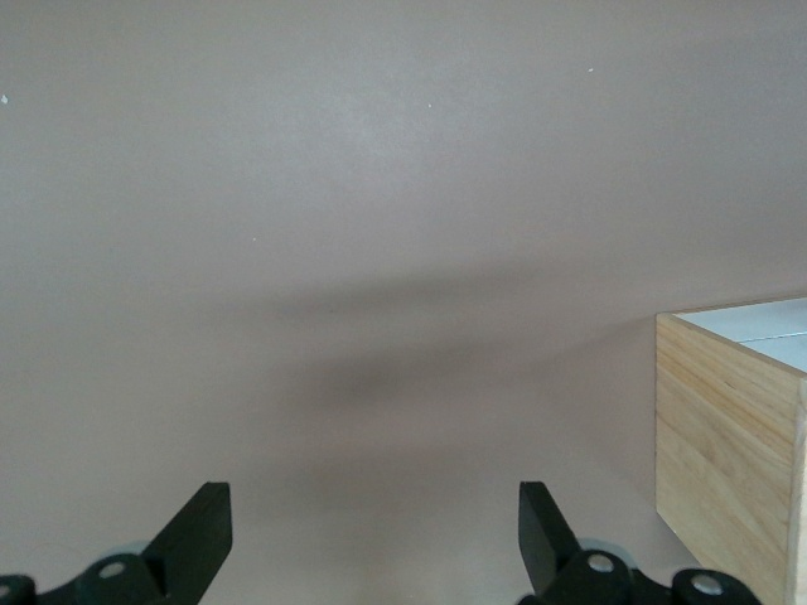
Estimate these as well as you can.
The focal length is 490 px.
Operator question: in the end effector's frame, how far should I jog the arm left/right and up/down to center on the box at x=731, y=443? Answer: right 30.7 cm and down 8.6 cm
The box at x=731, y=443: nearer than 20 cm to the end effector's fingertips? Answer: nope
